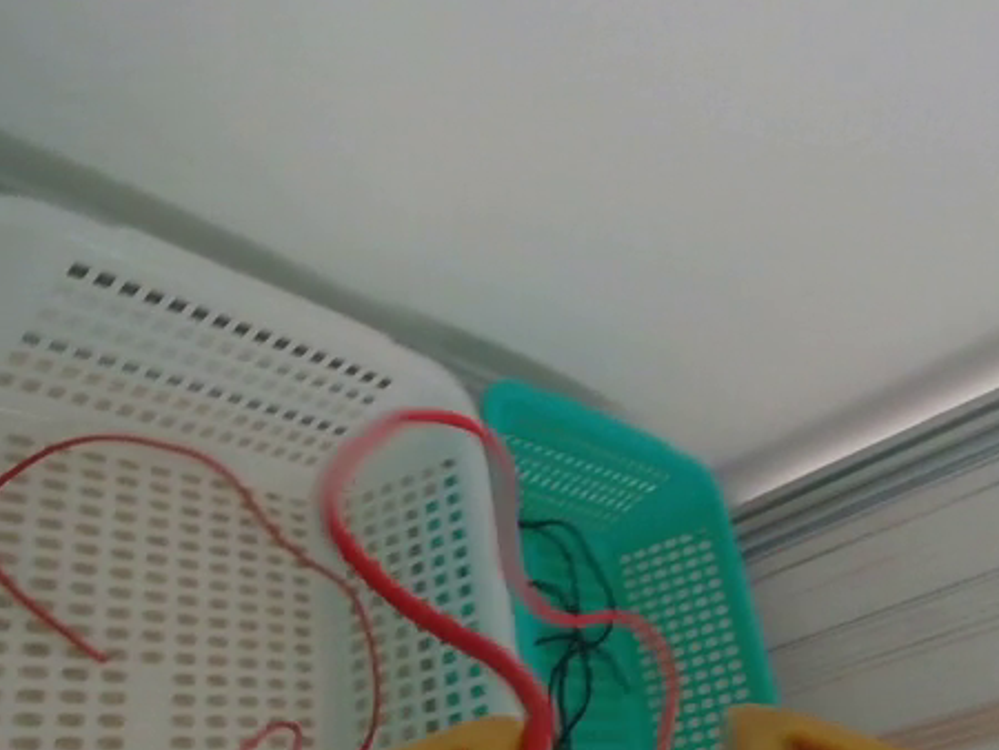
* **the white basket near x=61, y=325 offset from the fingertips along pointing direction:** 282 millimeters
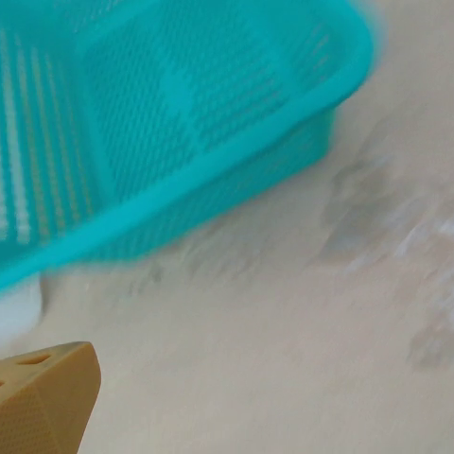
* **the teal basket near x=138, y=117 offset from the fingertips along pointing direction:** 286 millimeters
